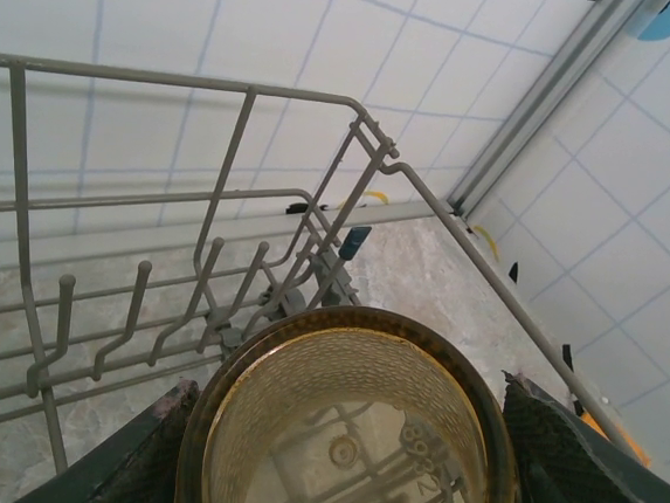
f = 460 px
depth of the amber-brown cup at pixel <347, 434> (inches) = 3.9
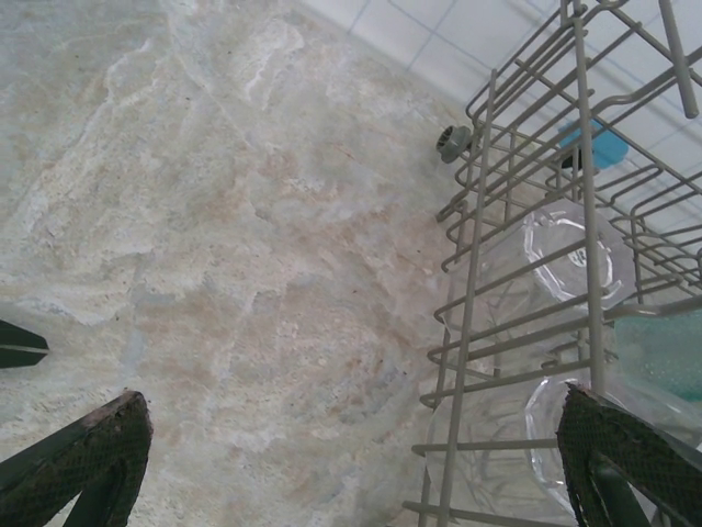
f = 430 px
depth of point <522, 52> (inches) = 16.6
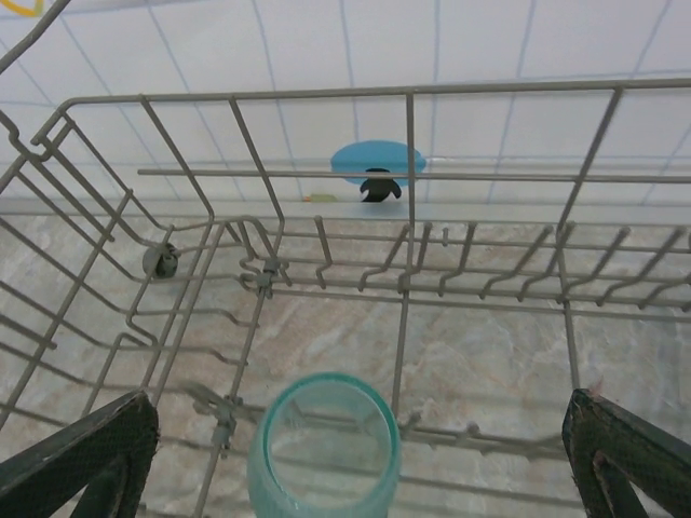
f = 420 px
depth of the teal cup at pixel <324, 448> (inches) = 11.4
